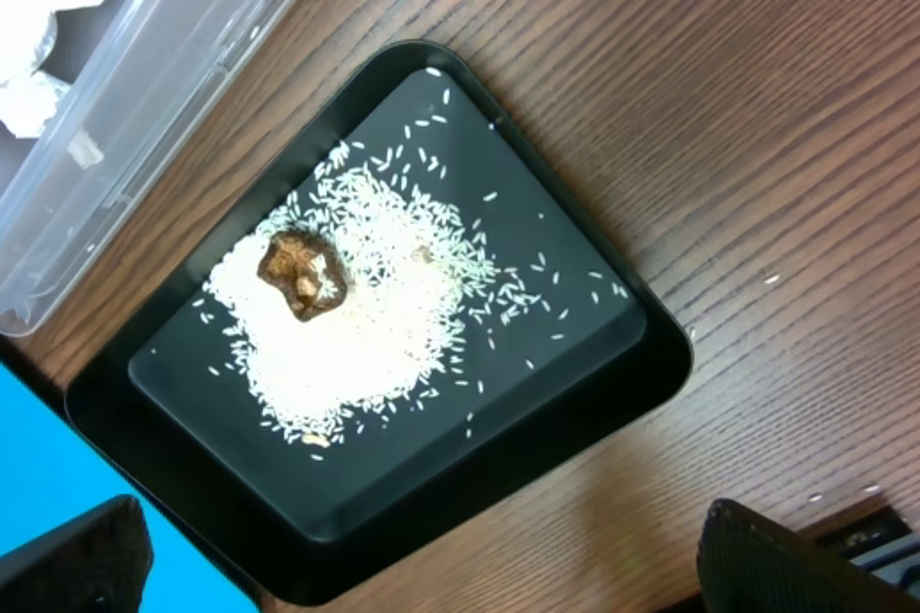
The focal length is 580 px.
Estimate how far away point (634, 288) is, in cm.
26.7
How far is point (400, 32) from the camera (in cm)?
24.4
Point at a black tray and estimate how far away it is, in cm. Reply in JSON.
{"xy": [309, 521], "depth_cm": 36.1}
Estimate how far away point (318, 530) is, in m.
0.362
